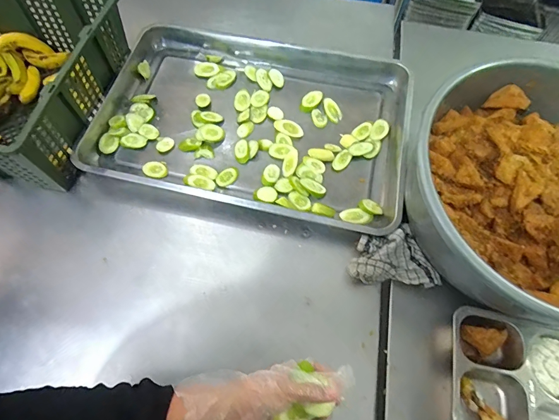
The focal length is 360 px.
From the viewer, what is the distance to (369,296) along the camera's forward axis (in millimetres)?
601

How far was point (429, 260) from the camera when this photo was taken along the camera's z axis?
1.917 feet

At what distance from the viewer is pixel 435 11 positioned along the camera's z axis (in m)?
1.611

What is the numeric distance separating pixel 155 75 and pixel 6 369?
60.9cm

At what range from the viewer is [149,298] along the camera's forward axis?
0.594 meters

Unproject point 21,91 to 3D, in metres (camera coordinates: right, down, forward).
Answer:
(-0.533, -0.244, 0.747)

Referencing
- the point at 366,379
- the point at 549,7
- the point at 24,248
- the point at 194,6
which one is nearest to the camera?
the point at 366,379

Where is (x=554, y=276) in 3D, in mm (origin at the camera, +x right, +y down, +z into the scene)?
(420, 101, 552)

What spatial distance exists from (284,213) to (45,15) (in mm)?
655

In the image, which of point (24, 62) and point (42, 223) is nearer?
point (42, 223)

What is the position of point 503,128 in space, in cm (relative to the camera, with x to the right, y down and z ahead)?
(37.8, -13.8, 61.3)

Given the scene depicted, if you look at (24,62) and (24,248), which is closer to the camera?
(24,248)

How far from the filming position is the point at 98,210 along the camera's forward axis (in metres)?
0.669

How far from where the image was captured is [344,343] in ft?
1.876

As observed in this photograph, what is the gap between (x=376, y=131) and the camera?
72.4cm

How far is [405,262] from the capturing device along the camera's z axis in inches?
23.74

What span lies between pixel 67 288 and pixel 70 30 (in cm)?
56.0

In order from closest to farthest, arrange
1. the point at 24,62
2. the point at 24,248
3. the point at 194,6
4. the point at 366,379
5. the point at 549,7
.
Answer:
the point at 366,379 → the point at 24,248 → the point at 24,62 → the point at 194,6 → the point at 549,7

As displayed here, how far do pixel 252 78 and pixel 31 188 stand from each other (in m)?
0.486

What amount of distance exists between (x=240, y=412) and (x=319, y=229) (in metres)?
0.354

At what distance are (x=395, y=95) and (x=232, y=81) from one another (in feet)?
1.137

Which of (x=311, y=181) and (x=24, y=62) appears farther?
(x=24, y=62)

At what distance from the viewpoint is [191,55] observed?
0.834 metres
